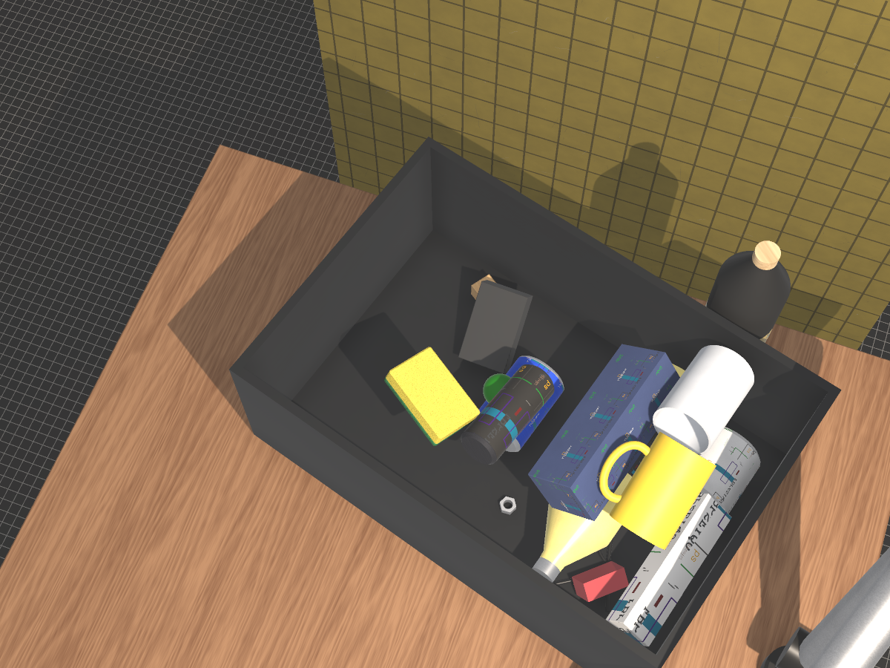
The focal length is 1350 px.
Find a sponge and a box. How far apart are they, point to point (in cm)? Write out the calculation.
Sponge: at (432, 395), depth ≈ 161.9 cm
Box: at (669, 572), depth ≈ 158.4 cm
Difference in the image plane ≈ 34.7 cm
Depth difference = 161.9 − 158.4 = 3.5 cm
Total distance = √(difference in the image plane² + depth difference²) = √(34.7² + 3.5²) = 34.9 cm
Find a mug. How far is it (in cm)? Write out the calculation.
Location: (704, 398)
Edge pixels: (677, 380), (731, 416)
Apparent size = √((731 − 677)² + (416 − 380)²) = 65 px
Real size ≈ 7.6 cm
Depth = focal length × real size / apparent size = 1350 × 7.6 / 65 = 157.8 cm
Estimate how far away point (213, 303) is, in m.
1.875
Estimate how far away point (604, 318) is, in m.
1.796
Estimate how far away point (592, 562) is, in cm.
171.6
